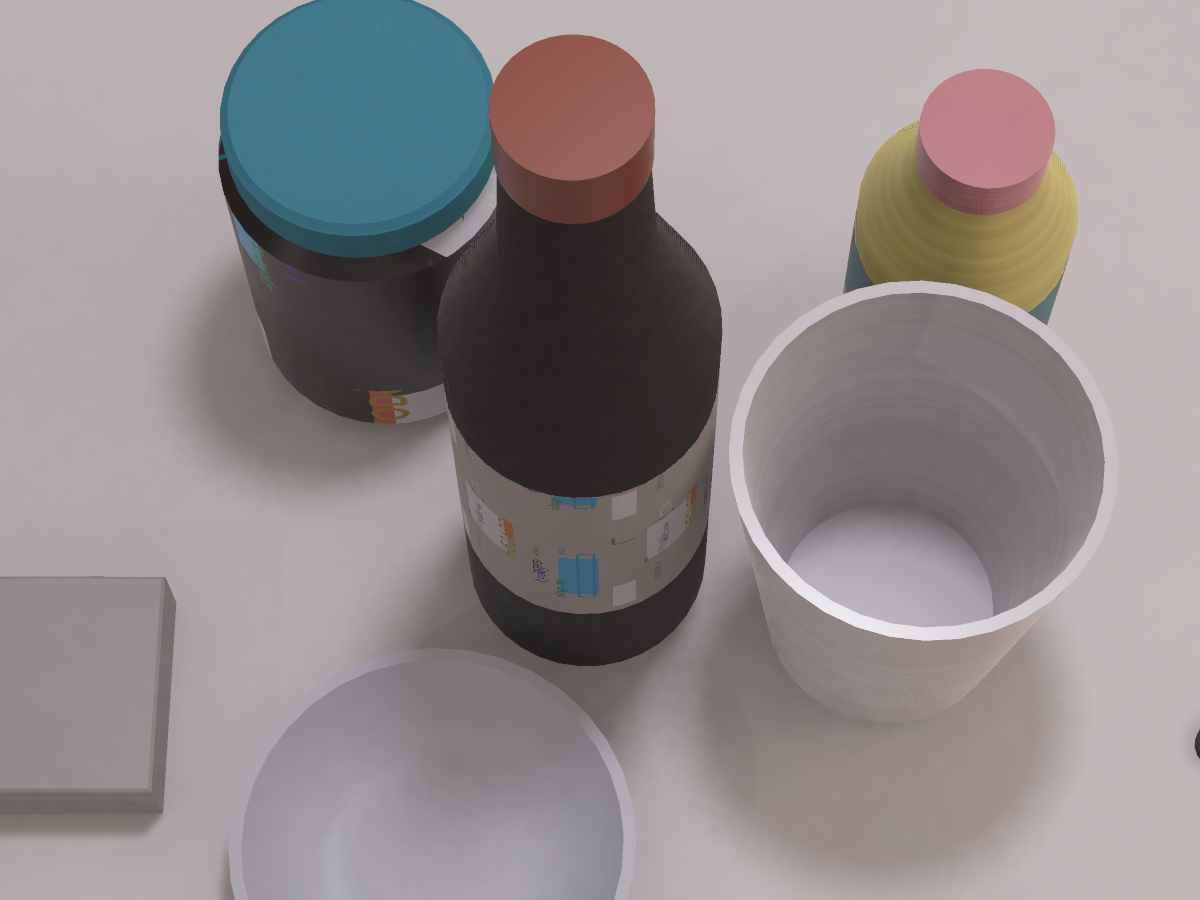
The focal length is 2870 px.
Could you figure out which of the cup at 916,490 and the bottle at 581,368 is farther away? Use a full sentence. Of the two, the cup at 916,490 and the bottle at 581,368, the farther is the cup.
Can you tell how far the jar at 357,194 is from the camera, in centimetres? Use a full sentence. From the viewpoint of this photo, the jar at 357,194 is 64.8 cm away.
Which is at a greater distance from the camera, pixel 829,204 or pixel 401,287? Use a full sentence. Of the two, pixel 829,204 and pixel 401,287, the farther is pixel 829,204.
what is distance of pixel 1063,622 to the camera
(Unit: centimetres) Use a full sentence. From where the picture was taken, pixel 1063,622 is about 72.3 cm away.
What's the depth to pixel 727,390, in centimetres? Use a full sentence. As far as I can tell, pixel 727,390 is 74.8 cm from the camera.
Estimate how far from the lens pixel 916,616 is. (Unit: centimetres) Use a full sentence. As far as I can tell, pixel 916,616 is 72.0 cm from the camera.
